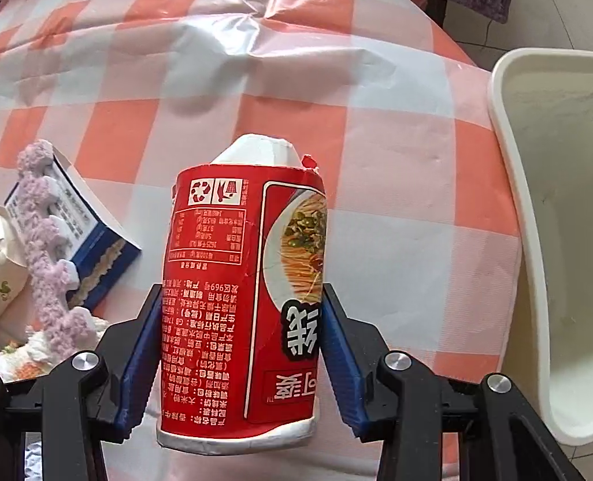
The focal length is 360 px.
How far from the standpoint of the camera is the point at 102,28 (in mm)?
205

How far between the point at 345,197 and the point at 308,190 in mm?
61

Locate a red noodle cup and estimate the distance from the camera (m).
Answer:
(244, 309), 0.095 m

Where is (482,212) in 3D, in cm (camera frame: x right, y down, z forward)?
(8.9, -1.1, 15.3)

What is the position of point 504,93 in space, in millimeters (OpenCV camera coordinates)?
(121, -77, 164)

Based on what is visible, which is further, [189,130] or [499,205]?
[189,130]

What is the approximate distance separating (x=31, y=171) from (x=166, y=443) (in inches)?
6.95

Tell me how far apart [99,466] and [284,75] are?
0.605ft

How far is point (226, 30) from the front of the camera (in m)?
0.185

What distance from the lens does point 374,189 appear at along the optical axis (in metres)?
0.163

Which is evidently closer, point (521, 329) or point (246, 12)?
point (521, 329)

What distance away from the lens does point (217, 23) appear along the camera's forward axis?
0.616 feet

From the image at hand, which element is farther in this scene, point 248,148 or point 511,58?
point 511,58

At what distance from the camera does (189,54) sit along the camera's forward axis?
18.6cm

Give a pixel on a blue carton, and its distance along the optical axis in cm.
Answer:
(94, 228), 16.3 cm

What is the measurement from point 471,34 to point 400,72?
426 millimetres

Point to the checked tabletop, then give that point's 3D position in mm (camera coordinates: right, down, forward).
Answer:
[302, 72], at (5, -89, 175)

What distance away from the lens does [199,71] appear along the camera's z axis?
0.602 ft

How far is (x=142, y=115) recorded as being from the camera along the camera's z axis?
19.2 centimetres

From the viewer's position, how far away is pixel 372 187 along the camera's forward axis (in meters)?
0.163
